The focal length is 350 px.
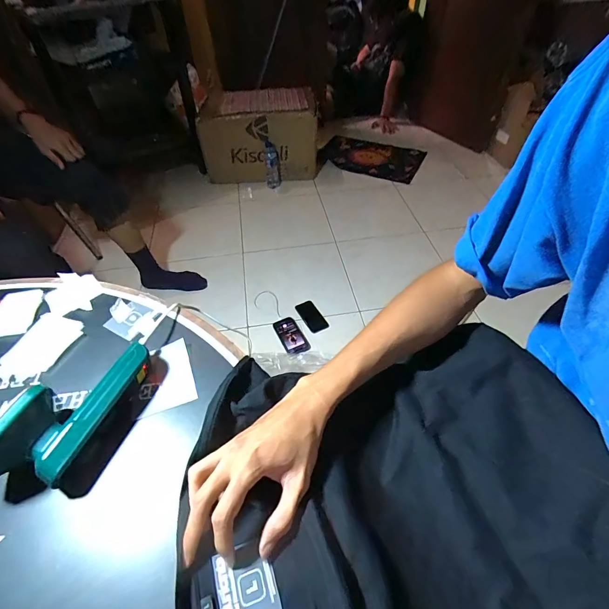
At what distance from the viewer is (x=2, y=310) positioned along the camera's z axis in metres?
0.528

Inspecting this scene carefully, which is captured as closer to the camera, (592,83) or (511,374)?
(592,83)

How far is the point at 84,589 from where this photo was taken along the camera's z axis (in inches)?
12.45

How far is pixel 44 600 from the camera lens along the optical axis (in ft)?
1.024

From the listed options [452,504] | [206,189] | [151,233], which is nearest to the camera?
[452,504]

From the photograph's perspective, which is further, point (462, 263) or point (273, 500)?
point (462, 263)

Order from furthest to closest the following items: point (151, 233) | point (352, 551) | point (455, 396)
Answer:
point (151, 233)
point (455, 396)
point (352, 551)

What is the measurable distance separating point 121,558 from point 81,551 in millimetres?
42

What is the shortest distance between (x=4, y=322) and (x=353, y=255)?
3.941 feet

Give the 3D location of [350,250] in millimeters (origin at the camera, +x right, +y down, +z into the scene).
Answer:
(200, -234, 1511)

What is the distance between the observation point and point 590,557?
301 mm

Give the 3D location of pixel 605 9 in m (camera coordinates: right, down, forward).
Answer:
(1.610, -1.582, 1.876)

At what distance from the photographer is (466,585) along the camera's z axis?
32.1 cm

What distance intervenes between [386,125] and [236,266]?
148.9 cm

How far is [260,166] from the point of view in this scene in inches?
68.85

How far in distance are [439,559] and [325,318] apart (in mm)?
922

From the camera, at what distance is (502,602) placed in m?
0.313

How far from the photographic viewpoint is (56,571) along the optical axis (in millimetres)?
326

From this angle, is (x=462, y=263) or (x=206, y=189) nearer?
(x=462, y=263)

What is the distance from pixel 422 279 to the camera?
0.442 meters

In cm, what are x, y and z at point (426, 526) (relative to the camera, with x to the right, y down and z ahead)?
(12.0, 22.0, 34.6)

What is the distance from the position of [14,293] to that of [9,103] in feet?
3.001

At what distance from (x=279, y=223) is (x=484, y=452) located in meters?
1.353
